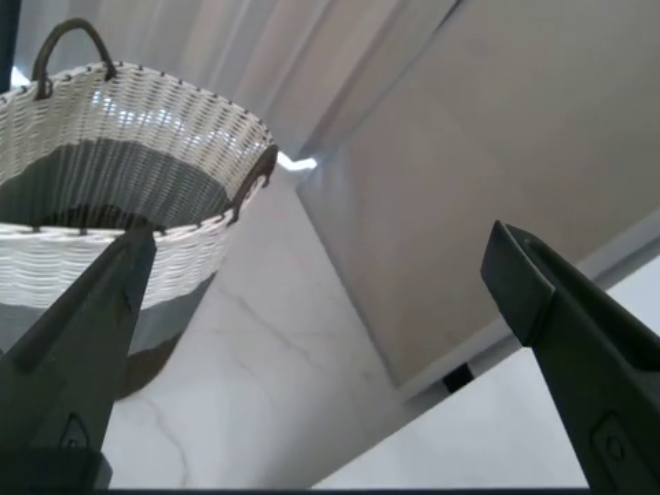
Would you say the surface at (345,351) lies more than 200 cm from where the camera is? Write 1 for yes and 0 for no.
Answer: 0
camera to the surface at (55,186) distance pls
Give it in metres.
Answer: approx. 0.745 m
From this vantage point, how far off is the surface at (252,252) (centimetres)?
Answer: approx. 124.8 cm
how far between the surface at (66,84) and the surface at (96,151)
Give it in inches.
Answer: approx. 6.1 in
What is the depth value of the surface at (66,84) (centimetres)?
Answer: approx. 63.4 cm
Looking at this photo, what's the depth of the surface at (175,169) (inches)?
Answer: approx. 33.2 in
